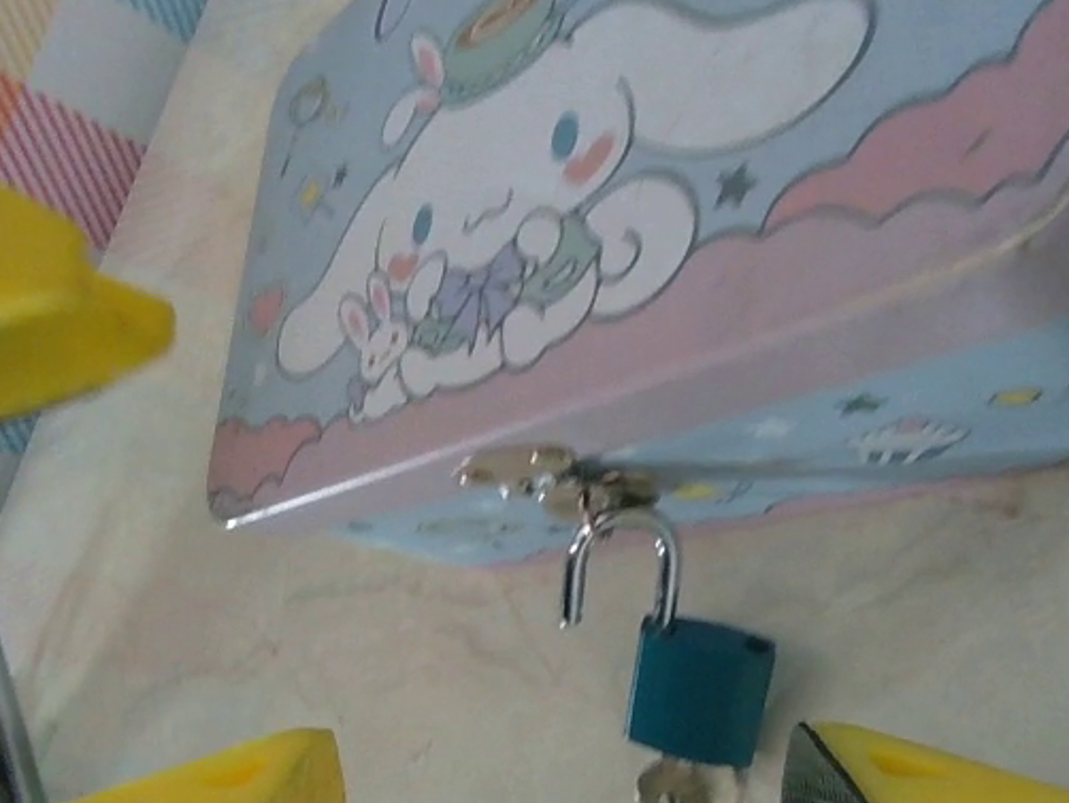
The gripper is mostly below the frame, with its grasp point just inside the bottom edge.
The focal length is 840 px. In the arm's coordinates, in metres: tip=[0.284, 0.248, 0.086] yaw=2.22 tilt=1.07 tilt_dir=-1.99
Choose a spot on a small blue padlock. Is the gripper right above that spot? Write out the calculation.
Small blue padlock: at (701, 686)
Where the gripper would land: (855, 786)
Gap right in the picture ≈ -0.017 m
Gap up in the picture ≈ 0.017 m
Picture right, in the arm's axes = (cos(yaw), sin(yaw)) = (cos(2.22), sin(2.22)) = (-0.605, 0.797)
Picture up, in the arm's axes = (-sin(yaw), cos(yaw)) = (-0.797, -0.605)
Move = gap right * picture right + gap up * picture up = -0.017 * (-0.605, 0.797) + 0.017 * (-0.797, -0.605) = (-0.003, -0.024) m
Goal = tip + move = (0.284, 0.248) + (-0.003, -0.024) = (0.281, 0.224) m
Length of the move = sqrt((-0.003)^2 + (-0.024)^2) = 0.024 m
Lined up (within 0.02 m)? 0.024 >= 0.02, so no
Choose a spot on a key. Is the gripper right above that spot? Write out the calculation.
Key: at (691, 795)
Where the gripper would land: (855, 786)
Gap right in the picture ≈ -0.033 m
Gap up in the picture ≈ -0.001 m
Picture right, in the arm's axes = (cos(yaw), sin(yaw)) = (cos(2.22), sin(2.22)) = (-0.605, 0.797)
Picture up, in the arm's axes = (-sin(yaw), cos(yaw)) = (-0.797, -0.605)
Move = gap right * picture right + gap up * picture up = -0.033 * (-0.605, 0.797) + (-0.001) * (-0.797, -0.605) = (0.021, -0.026) m
Goal = tip + move = (0.284, 0.248) + (0.021, -0.026) = (0.305, 0.222) m
Length of the move = sqrt(0.021^2 + (-0.026)^2) = 0.033 m
Lined up (within 0.02 m)? 0.033 >= 0.02, so no
